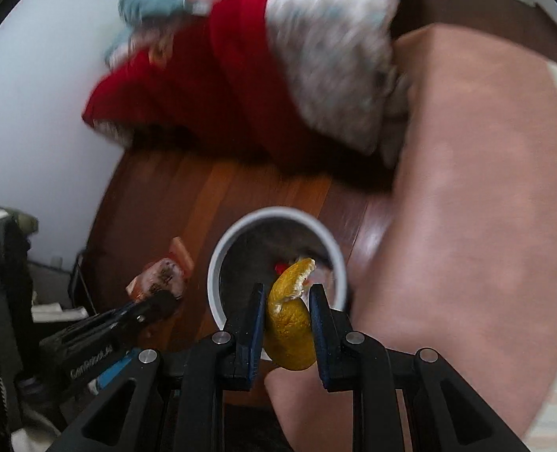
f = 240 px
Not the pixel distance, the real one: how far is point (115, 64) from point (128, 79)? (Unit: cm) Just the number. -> 24.7
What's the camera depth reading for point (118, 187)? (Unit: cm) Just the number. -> 129.5
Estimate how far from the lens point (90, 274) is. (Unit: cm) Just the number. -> 117.4
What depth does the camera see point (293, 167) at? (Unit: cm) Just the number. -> 75.8
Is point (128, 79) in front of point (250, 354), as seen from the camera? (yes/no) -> No
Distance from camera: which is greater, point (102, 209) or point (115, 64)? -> point (102, 209)
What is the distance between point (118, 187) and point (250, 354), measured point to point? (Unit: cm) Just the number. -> 160.9
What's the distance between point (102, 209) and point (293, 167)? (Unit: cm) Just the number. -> 128.6
